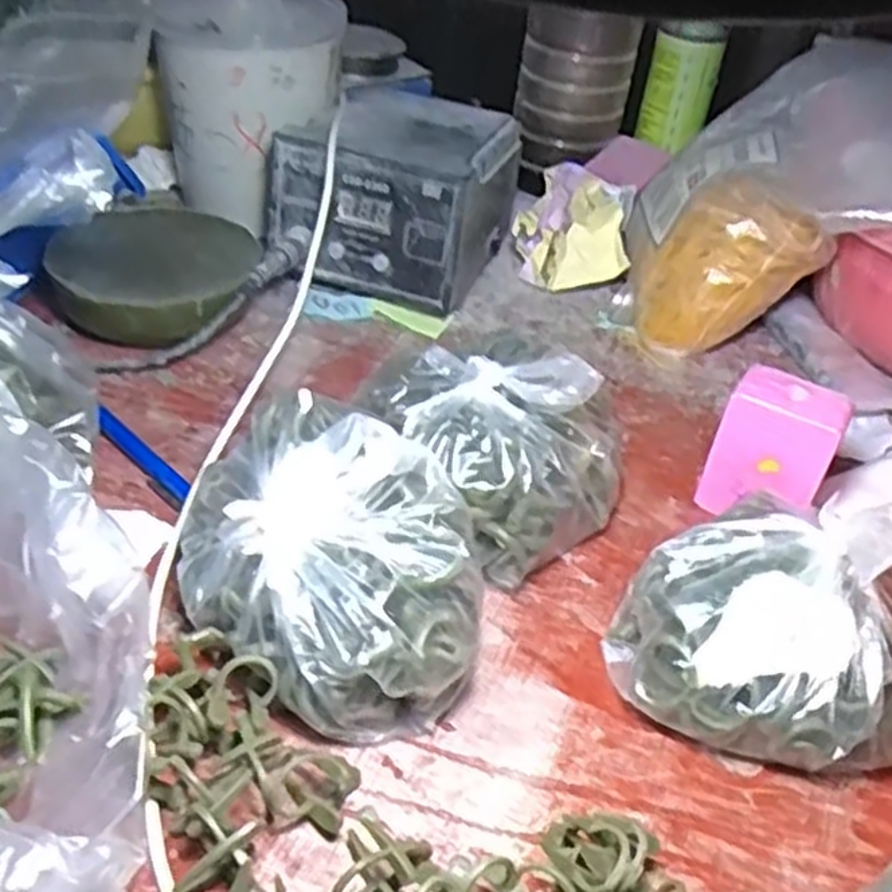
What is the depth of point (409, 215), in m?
0.52
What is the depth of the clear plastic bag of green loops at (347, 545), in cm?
34.2
